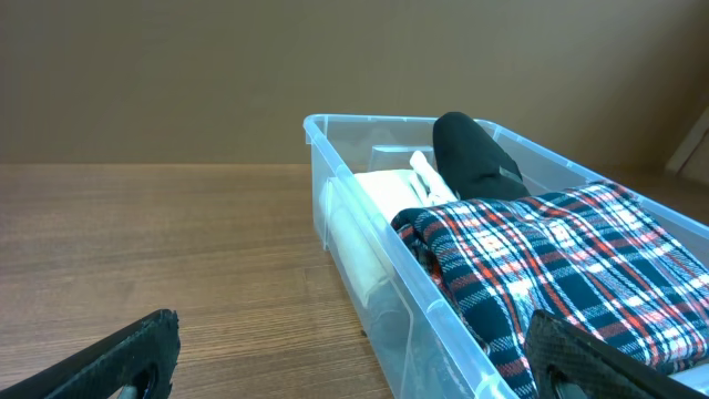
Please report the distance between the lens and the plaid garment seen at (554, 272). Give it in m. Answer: 0.223 metres.
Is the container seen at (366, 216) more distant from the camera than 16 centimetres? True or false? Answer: True.
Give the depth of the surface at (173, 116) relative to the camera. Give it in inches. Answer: 21.1 inches.
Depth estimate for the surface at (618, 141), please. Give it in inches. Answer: 31.9 inches.
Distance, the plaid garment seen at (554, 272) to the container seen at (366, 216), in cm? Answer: 12.5 centimetres.
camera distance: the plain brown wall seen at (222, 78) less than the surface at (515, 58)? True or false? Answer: True.
